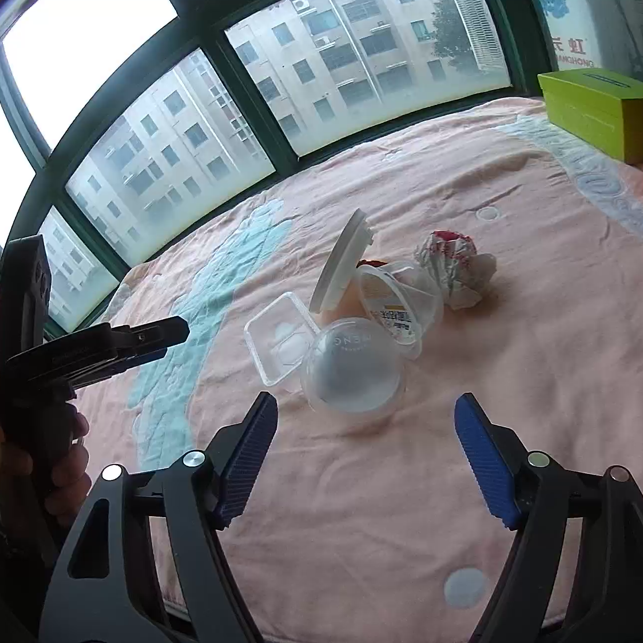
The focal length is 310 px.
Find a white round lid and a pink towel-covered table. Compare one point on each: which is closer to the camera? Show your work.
White round lid: at (339, 263), depth: about 21.1 cm
Pink towel-covered table: at (562, 370), depth: about 15.5 cm
Comparison: 15.5 < 21.1
Closer: pink towel-covered table
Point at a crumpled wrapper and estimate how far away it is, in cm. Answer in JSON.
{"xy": [455, 268], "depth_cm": 19.5}
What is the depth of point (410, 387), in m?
0.195
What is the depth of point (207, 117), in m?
0.509
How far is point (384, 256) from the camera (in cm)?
29.5
